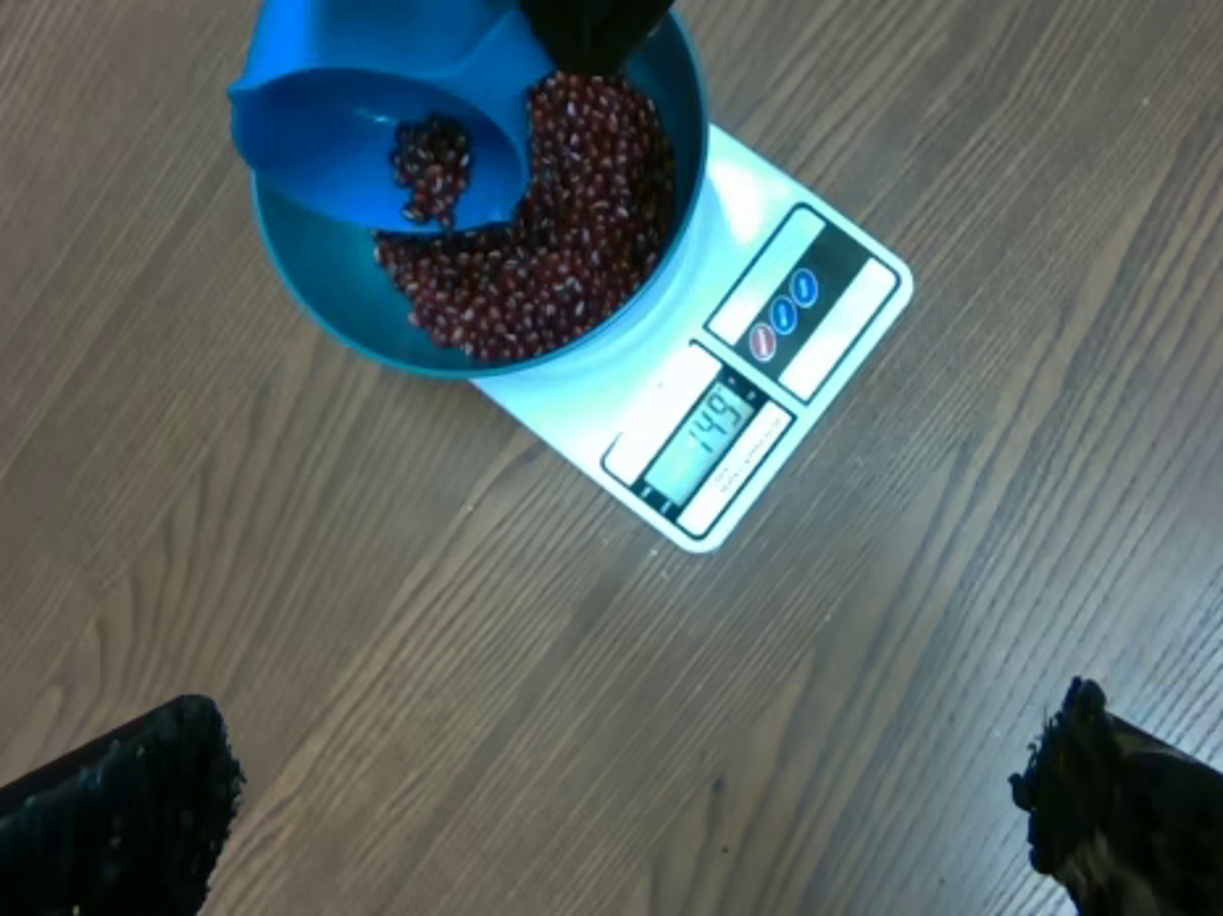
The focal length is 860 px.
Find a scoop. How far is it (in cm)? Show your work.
Pixel: (387, 46)
Edges: (249, 65), (526, 126)
Apparent span = √((526 − 249)² + (126 − 65)²) = 284 px
Real span ≈ 7.5 cm
Depth = focal length × real span / apparent span = 860 × 7.5 / 284 = 22.7 cm
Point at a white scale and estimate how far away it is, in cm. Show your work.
Pixel: (679, 406)
Edges: (590, 474), (811, 192)
Apparent span = √((811 − 590)² + (474 − 192)²) = 358 px
Real span ≈ 15.2 cm
Depth = focal length × real span / apparent span = 860 × 15.2 / 358 = 36.5 cm
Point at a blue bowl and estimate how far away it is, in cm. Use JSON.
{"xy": [335, 275], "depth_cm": 33.1}
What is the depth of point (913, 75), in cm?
37.8
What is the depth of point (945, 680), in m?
0.36
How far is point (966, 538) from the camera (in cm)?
36.1
